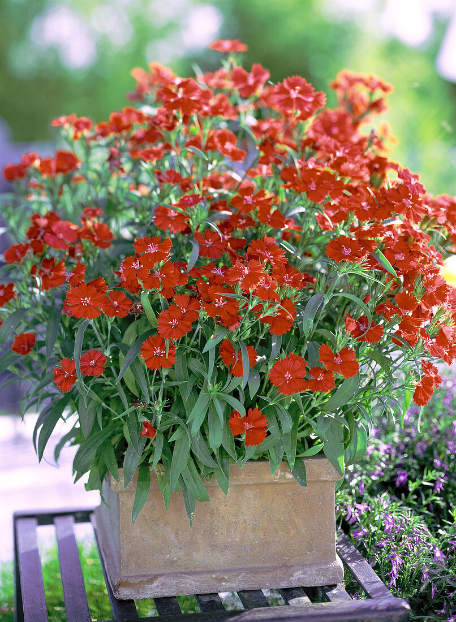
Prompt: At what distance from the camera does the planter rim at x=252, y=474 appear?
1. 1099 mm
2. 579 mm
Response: 1. 1099 mm

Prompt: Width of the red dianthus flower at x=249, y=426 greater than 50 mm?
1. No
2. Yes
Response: 1. No

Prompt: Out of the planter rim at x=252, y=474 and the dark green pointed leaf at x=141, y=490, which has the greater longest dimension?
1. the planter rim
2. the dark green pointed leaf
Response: 1. the planter rim

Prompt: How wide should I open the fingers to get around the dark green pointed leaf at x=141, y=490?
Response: 13 mm

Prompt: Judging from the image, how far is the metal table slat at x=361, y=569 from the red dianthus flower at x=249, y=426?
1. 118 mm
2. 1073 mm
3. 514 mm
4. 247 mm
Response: 4. 247 mm

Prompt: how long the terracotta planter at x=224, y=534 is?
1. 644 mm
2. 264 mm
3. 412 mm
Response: 2. 264 mm

